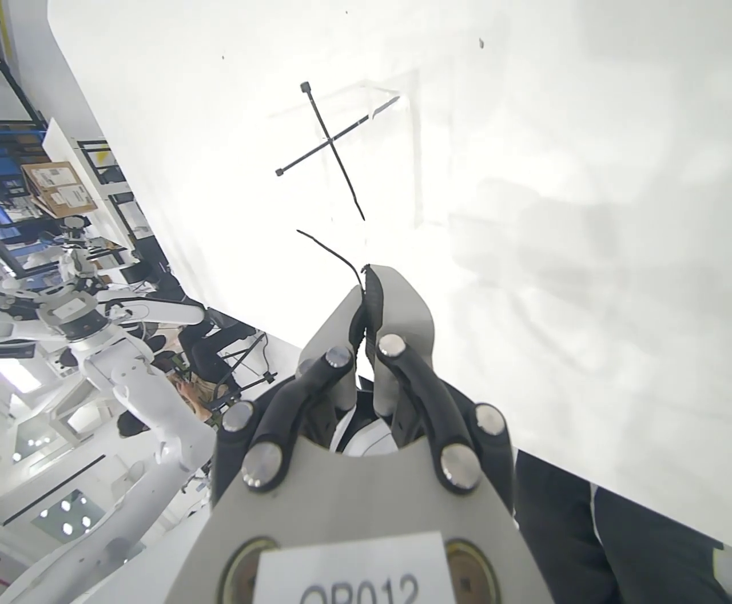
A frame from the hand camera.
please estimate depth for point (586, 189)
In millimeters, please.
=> around 131 mm
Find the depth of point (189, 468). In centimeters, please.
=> around 62.8 cm
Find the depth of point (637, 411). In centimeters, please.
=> around 15.7 cm
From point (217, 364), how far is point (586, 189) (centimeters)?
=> around 244.1 cm
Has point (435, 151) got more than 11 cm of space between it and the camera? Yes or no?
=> yes
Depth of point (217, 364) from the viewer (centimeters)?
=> around 206.4 cm
